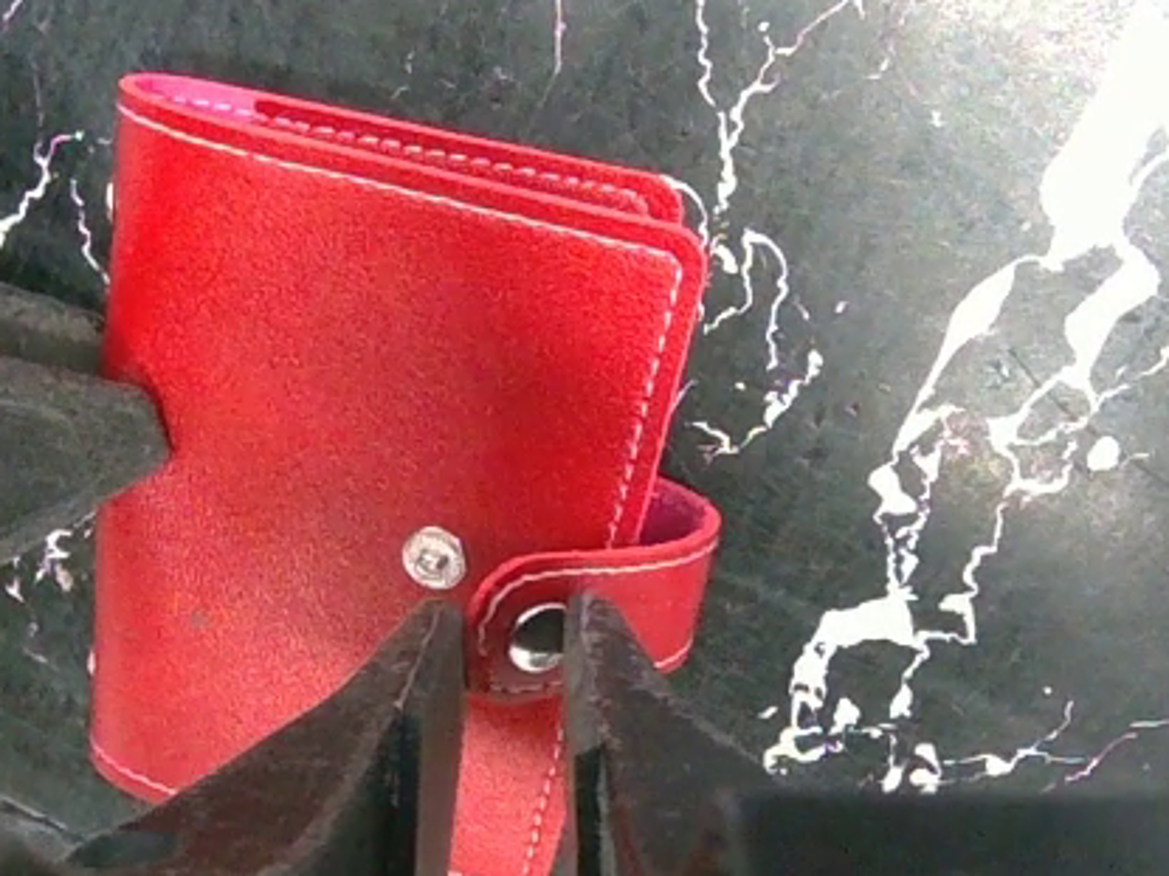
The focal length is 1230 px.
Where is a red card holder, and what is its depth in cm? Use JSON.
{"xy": [407, 294], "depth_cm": 15.1}
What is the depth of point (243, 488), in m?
0.17
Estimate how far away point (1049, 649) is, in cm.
17.7
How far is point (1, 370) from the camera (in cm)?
14.3
